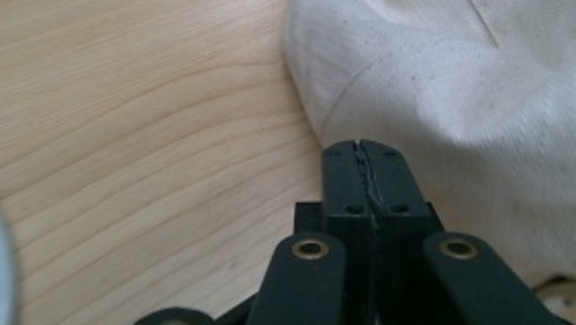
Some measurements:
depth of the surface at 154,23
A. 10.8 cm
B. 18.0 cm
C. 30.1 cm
B. 18.0 cm
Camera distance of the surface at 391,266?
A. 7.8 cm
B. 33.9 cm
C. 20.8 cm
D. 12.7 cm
A. 7.8 cm
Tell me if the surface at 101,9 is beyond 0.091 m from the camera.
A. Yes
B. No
A. Yes
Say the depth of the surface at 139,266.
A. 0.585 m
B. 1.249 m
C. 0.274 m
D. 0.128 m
D. 0.128 m
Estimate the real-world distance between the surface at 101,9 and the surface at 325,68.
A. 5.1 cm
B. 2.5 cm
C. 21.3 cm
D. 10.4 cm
D. 10.4 cm
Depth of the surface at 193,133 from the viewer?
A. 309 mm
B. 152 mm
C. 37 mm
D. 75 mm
B. 152 mm
